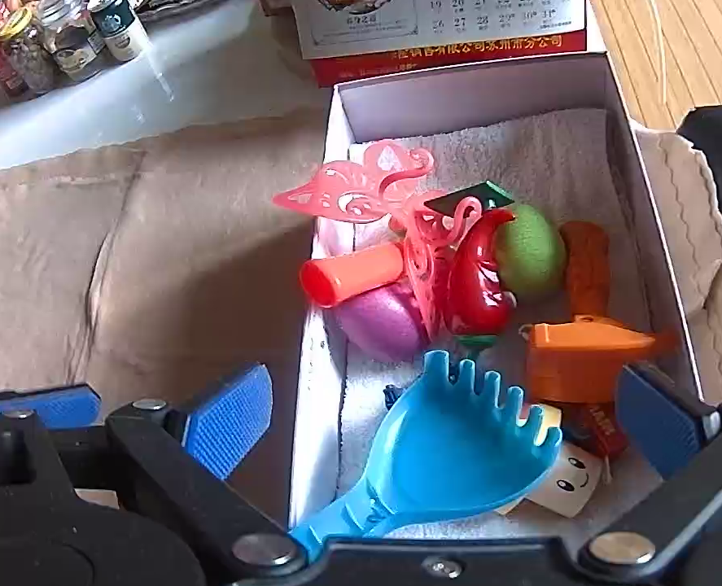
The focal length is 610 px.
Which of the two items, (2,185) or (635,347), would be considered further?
(2,185)

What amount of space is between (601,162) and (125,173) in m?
0.491

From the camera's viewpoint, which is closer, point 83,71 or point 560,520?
point 560,520

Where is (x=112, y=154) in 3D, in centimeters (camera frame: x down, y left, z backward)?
(-15.2, 29.2, -65.3)

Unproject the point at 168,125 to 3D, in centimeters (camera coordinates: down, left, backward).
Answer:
(-18.5, 22.4, -65.4)

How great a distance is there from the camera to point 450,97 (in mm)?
423

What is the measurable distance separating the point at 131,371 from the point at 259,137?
0.263 meters

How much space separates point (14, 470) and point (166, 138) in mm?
613

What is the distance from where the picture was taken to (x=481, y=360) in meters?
0.372

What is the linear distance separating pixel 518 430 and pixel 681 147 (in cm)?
26.8

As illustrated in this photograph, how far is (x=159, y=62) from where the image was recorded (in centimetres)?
73.3

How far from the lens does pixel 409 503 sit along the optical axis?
10.65 inches

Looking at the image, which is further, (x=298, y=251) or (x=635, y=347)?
(x=298, y=251)

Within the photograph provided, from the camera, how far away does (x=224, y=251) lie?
0.531 m

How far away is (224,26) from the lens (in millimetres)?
738

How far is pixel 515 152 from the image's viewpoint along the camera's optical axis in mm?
428

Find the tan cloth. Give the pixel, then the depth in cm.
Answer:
(33, 268), 59.2 cm

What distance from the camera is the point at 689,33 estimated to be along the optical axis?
926 mm
